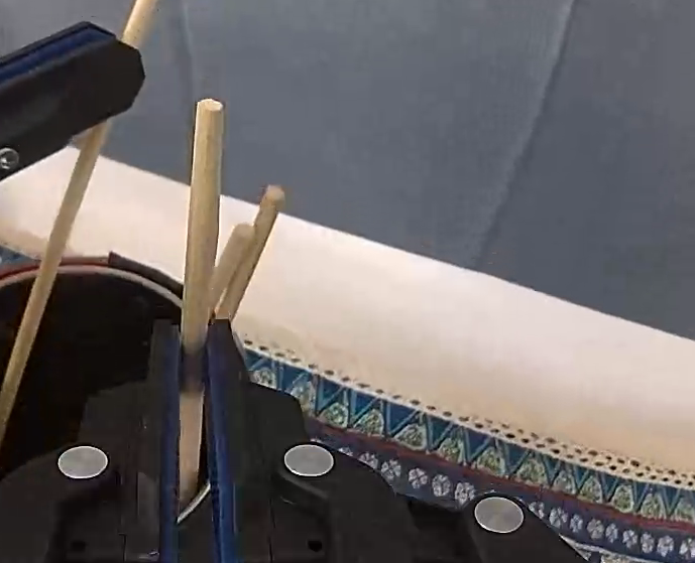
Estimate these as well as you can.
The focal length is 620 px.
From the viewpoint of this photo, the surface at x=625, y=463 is 13.9 inches away.
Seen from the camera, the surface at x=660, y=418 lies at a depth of 14.9 inches.
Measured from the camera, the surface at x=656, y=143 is 11.7 inches away.
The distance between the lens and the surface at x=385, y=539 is 2.7 inches.
